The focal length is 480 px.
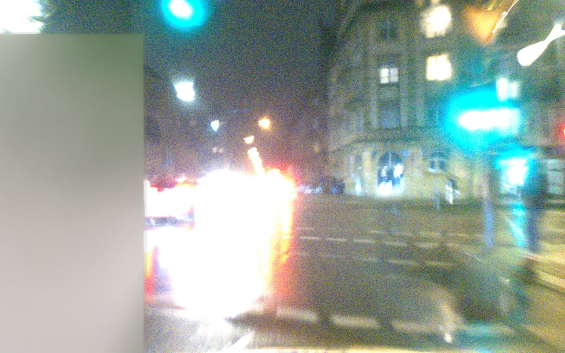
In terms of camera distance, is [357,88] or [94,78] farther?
[94,78]

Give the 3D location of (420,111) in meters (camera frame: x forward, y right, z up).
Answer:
(39.39, 11.05, 4.96)

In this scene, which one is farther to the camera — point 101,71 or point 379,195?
point 101,71

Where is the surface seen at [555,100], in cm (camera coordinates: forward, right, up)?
(3598, 2030, 529)

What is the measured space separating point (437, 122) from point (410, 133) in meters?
2.30

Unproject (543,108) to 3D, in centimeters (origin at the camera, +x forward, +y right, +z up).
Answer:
(2631, 1418, 346)

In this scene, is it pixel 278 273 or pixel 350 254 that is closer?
pixel 278 273

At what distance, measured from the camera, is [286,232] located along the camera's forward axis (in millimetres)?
11992

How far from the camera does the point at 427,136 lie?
3923 centimetres

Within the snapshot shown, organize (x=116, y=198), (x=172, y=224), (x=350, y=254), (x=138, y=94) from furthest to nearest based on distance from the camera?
1. (x=138, y=94)
2. (x=172, y=224)
3. (x=116, y=198)
4. (x=350, y=254)

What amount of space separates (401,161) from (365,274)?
34.3m

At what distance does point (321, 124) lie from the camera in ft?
212

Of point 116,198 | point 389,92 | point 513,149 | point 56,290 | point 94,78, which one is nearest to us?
point 56,290

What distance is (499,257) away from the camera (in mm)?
8496

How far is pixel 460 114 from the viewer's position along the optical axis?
38.1 metres

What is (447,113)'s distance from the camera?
3870 centimetres

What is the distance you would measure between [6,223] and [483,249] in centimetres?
815

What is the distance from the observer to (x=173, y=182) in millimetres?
16148

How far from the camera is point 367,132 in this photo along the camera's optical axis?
1605 inches

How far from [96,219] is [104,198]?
48cm

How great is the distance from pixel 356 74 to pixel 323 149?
68.0ft

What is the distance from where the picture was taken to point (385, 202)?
40462mm

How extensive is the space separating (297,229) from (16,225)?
7.18 meters
